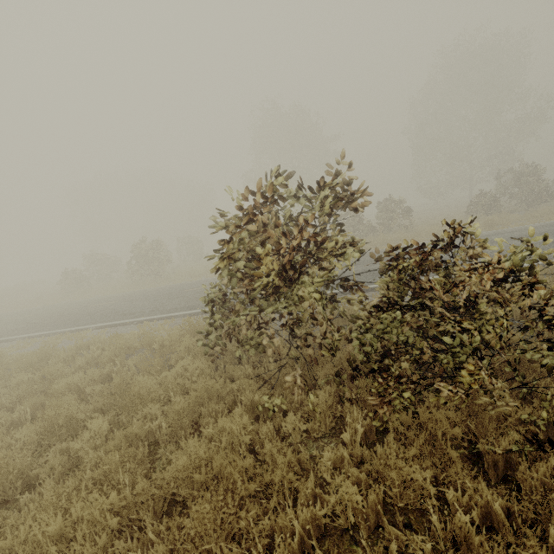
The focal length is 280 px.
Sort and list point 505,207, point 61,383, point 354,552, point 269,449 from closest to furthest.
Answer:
point 354,552 → point 269,449 → point 61,383 → point 505,207

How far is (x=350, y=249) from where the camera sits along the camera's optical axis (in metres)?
3.88

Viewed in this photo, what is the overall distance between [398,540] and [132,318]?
1110cm

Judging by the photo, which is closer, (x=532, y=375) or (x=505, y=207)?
(x=532, y=375)

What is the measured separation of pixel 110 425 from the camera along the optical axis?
186 inches

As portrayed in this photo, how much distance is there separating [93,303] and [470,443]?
1846 cm

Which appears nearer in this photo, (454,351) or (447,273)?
(454,351)

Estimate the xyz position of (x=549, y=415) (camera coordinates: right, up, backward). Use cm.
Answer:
(289, -148, -294)

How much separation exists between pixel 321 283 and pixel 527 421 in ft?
8.65

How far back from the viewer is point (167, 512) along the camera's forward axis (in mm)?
3188

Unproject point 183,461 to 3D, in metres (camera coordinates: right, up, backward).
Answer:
(-1.05, -2.07, -3.10)

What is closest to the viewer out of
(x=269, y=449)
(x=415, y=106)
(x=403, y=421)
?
(x=269, y=449)

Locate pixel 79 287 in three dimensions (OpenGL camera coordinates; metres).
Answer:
(-18.61, -1.02, -26.06)

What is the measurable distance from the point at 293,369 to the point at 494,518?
11.2ft

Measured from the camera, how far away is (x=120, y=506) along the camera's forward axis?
2.89 meters

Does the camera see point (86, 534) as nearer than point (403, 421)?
Yes

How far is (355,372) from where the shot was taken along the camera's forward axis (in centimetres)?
379

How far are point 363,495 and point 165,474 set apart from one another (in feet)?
7.02

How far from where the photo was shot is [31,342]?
1124 centimetres

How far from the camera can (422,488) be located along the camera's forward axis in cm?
286
